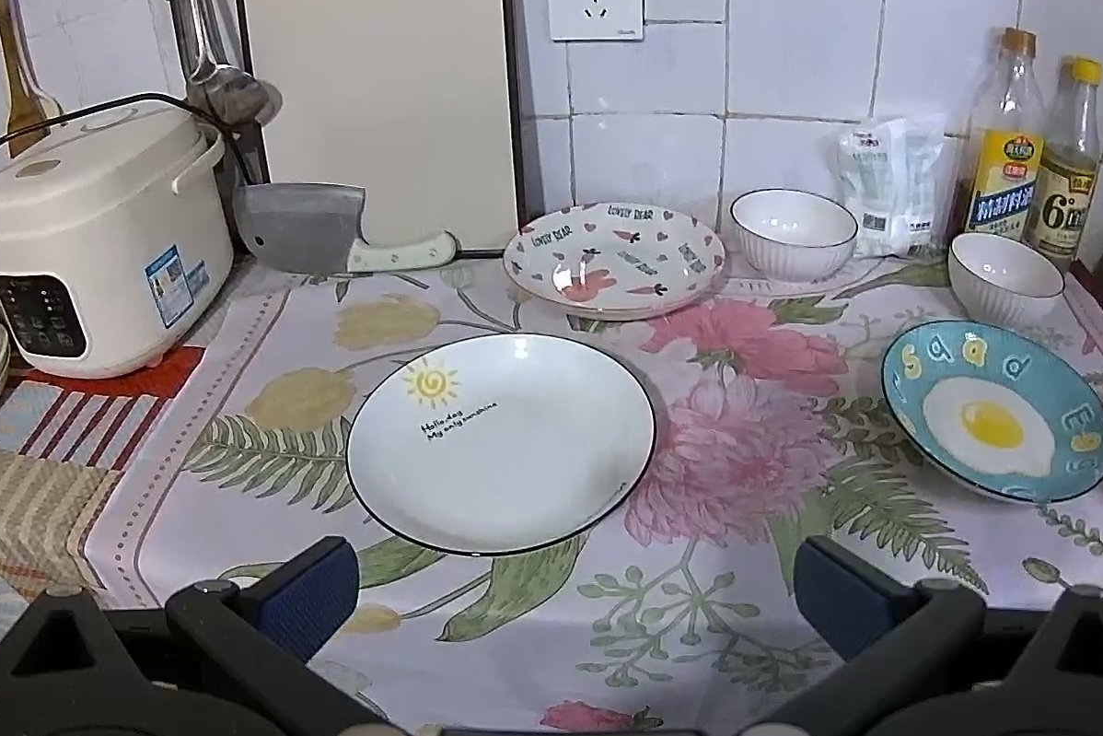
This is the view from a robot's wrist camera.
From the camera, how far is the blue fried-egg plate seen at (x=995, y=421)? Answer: around 45.2 cm
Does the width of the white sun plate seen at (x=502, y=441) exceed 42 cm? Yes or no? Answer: no
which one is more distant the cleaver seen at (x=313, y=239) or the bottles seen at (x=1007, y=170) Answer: the cleaver
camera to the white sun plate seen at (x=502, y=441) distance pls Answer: around 47.6 cm
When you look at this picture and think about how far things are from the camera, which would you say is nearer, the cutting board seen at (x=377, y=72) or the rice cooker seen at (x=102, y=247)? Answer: the rice cooker
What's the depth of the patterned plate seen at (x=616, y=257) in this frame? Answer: around 65.8 cm
